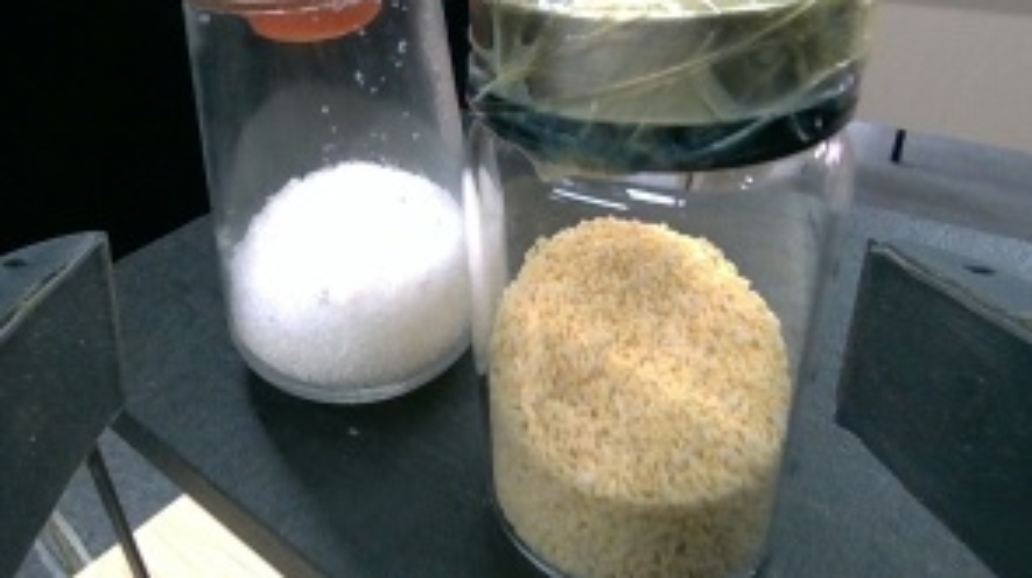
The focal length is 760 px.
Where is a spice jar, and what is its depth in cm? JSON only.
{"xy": [669, 15], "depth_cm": 8.8}
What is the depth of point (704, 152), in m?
0.09
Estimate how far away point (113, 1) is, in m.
1.11
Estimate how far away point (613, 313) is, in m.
0.11
